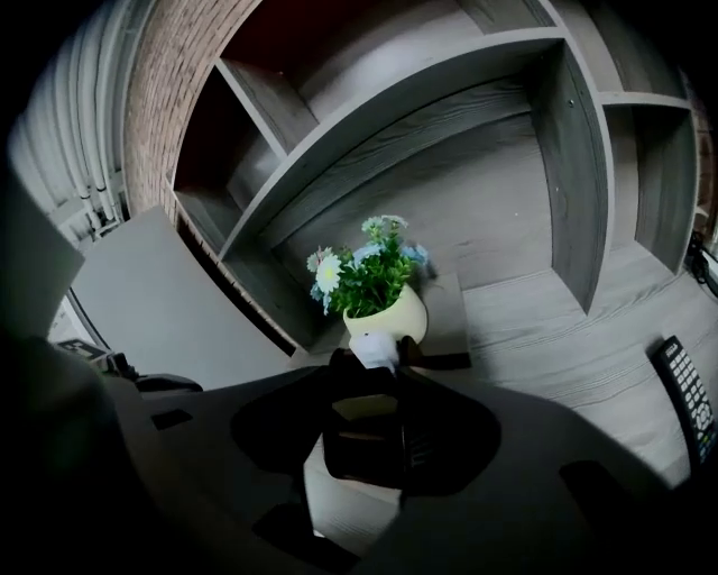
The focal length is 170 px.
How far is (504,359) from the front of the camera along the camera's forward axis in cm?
18.9

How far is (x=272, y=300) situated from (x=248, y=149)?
368 mm

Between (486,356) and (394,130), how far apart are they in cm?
35.3

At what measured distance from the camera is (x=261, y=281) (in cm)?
40.0

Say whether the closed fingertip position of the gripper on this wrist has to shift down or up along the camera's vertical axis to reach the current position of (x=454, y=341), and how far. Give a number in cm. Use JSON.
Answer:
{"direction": "down", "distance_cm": 2.4}

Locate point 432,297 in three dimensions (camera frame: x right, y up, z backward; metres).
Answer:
(0.131, -0.020, -0.304)

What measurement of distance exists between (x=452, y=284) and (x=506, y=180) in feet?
0.66

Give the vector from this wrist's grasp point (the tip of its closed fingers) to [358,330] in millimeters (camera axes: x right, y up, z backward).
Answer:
(1, -12, -137)

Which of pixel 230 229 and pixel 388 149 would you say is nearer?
pixel 388 149

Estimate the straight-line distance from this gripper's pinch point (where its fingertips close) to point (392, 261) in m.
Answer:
0.15

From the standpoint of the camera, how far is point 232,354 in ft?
1.94

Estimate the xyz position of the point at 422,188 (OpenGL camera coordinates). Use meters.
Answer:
(0.097, 0.160, -0.246)

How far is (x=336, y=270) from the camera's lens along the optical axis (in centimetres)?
15.5

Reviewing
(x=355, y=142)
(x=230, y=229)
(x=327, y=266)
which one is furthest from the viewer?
(x=230, y=229)

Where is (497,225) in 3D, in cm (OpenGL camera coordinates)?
(23.1, 10.5, -23.7)

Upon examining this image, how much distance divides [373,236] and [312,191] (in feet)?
0.49

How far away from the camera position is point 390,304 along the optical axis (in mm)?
225

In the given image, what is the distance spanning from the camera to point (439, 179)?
0.23 meters

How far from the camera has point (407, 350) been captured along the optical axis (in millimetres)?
159

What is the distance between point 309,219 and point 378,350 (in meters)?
0.29

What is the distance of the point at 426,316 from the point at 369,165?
0.26m

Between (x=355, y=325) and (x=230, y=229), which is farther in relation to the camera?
(x=230, y=229)

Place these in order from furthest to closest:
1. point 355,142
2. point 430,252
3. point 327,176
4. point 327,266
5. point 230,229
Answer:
1. point 230,229
2. point 430,252
3. point 327,176
4. point 355,142
5. point 327,266

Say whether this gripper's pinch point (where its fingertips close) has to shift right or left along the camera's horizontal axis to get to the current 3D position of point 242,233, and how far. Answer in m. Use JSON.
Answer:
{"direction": "left", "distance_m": 0.215}

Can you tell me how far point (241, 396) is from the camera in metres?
0.04

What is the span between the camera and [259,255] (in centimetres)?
40.8

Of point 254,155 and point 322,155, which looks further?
point 254,155
